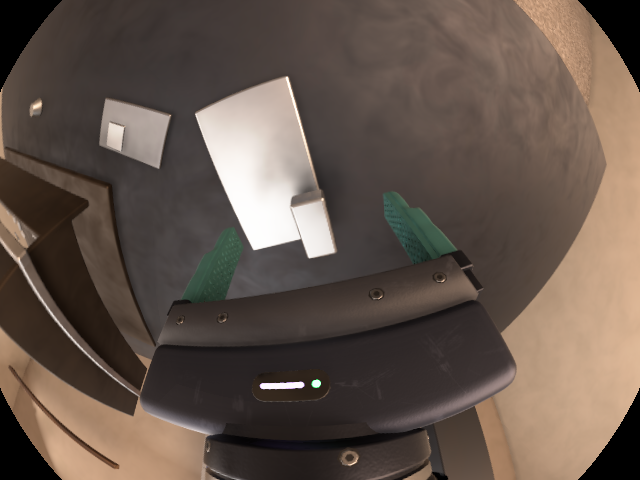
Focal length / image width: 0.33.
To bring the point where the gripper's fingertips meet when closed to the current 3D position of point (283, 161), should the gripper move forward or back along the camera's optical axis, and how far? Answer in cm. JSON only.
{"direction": "forward", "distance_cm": 2.5}

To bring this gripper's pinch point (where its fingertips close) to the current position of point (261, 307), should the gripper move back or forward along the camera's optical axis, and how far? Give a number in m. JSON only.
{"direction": "back", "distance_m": 0.088}

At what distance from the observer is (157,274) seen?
0.254 meters

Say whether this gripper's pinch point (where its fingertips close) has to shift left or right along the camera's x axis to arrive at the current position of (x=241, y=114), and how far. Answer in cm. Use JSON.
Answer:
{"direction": "left", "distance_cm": 5.8}

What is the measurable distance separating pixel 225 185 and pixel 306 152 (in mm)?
83

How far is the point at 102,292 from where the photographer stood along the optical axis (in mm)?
266

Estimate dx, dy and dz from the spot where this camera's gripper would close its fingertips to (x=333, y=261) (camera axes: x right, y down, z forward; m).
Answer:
(0.024, 0.039, 0.101)

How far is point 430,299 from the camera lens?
52mm

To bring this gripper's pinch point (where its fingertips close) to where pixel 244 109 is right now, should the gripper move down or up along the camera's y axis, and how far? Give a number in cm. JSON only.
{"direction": "up", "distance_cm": 9.6}

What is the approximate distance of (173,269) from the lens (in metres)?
0.250

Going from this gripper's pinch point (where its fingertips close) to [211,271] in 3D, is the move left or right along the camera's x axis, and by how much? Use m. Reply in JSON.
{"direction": "left", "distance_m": 0.054}

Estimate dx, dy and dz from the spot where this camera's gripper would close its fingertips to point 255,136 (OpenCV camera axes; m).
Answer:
(-0.047, -0.075, 0.010)

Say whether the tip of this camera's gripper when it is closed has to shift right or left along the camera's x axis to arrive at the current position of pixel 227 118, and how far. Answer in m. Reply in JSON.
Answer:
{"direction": "left", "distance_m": 0.071}

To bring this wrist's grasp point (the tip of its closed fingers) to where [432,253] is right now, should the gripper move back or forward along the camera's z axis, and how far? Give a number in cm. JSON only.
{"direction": "back", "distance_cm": 6.8}

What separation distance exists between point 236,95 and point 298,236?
0.496 ft

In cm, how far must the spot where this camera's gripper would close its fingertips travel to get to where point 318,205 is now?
2.6

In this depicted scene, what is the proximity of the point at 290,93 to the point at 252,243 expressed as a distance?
0.156 meters

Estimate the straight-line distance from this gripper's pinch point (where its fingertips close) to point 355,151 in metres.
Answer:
0.083

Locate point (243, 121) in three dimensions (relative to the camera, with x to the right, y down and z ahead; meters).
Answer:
(-0.065, -0.101, 0.153)

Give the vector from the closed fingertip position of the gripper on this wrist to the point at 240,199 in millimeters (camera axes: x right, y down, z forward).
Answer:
(-69, -26, 43)
